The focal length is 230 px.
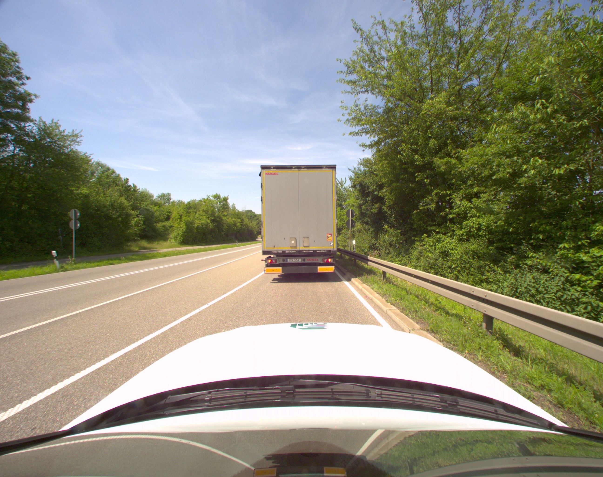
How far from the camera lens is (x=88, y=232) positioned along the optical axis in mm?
22482

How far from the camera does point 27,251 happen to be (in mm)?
16812

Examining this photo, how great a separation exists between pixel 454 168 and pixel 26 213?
97.8 ft

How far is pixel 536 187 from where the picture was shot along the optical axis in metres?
4.52

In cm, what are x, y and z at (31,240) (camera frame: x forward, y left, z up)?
(1762, 2142, -22)

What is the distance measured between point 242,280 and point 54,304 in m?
4.66

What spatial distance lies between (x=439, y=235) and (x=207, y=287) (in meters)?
9.23

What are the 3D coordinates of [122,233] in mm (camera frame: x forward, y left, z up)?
(26872, 21838, 378)

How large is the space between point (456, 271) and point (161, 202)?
84.7 m

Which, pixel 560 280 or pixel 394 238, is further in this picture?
pixel 394 238

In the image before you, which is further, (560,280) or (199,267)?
(199,267)

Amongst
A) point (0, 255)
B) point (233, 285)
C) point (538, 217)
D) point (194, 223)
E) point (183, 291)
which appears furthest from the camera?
point (194, 223)

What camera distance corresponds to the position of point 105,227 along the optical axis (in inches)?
983

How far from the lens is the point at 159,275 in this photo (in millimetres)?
9524

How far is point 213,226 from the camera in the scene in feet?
180

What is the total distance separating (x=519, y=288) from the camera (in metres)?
4.44

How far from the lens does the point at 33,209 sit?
19392 millimetres

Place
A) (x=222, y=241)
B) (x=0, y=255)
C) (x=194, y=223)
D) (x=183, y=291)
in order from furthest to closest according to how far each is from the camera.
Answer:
(x=222, y=241)
(x=194, y=223)
(x=0, y=255)
(x=183, y=291)

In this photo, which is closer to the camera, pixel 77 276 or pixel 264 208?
pixel 264 208

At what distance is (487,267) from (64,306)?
10.4 m

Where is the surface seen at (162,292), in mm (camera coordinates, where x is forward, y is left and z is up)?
(6569, 4183, -1575)

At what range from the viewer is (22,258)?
52.2 ft

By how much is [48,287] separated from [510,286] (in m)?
13.0
